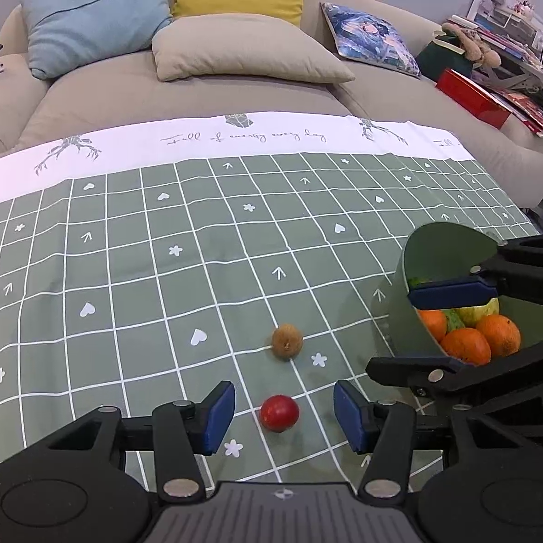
The physical width of the brown round fruit seen at (288, 341) comes out to 3 cm.
In terms of distance to the camera, between the small red fruit seen at (278, 412) and the beige sofa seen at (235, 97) the larger belongs to the beige sofa.
From the viewpoint of this photo, the green checked tablecloth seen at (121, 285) is 30 cm away.
